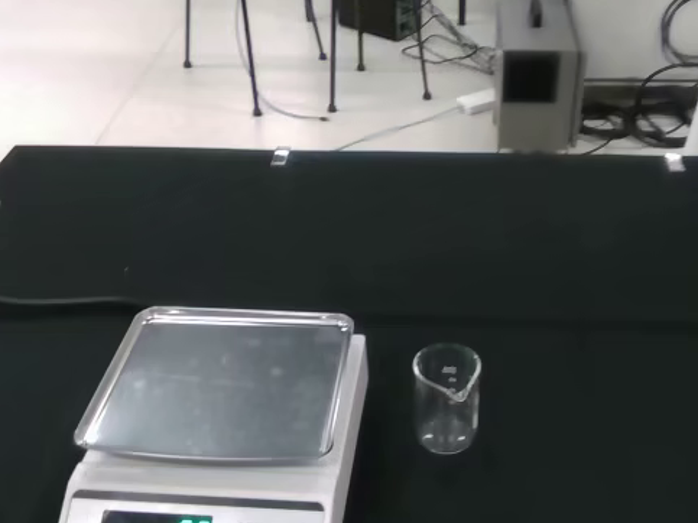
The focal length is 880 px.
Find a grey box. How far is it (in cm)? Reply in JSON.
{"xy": [538, 72], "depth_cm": 232.8}
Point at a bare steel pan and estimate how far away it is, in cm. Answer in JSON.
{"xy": [220, 380], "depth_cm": 67.7}
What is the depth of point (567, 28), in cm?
240.9
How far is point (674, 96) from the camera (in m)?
2.757
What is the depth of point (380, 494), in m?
0.680
